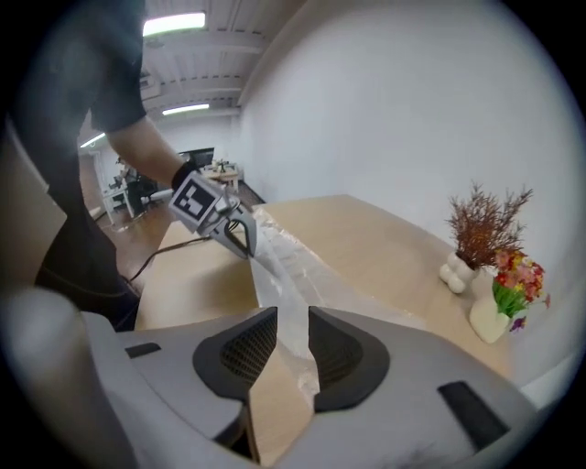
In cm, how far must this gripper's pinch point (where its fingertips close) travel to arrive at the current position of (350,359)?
6.4

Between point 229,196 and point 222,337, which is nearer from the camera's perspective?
point 222,337

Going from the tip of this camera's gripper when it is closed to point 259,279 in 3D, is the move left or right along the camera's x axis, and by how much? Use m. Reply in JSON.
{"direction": "left", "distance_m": 0.069}

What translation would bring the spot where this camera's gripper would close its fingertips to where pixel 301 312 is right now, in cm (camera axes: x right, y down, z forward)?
(1.8, 8.2, 11.8)

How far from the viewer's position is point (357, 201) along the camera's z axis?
2.585 feet

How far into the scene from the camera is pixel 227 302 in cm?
22.8

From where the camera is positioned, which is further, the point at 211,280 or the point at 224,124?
the point at 224,124

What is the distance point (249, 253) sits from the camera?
0.294 m

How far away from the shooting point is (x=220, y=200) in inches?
8.65

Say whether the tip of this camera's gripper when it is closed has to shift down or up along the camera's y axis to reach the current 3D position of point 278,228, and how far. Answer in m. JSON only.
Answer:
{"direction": "up", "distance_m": 0.079}

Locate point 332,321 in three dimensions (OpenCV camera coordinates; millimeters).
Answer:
(24, 54, 77)

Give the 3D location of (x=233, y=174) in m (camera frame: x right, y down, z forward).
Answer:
(-0.794, -0.801, 1.615)

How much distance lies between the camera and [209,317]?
0.657 feet

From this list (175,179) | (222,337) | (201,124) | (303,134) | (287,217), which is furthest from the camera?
(201,124)

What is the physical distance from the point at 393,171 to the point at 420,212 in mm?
263

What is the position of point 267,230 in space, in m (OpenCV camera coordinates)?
(-0.091, -0.019, 0.451)

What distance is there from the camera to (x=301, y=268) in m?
0.314

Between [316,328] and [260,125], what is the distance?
2.912 m

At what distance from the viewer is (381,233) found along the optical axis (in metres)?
0.471

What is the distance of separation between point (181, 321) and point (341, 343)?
10.55 inches

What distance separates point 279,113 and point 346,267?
2056mm

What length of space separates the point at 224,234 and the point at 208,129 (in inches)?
214.35

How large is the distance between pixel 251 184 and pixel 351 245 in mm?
3430

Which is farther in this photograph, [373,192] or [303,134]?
[303,134]

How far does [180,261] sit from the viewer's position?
0.981ft

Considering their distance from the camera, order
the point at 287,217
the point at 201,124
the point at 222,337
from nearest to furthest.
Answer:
the point at 222,337 < the point at 287,217 < the point at 201,124

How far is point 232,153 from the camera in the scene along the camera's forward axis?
4.134 metres
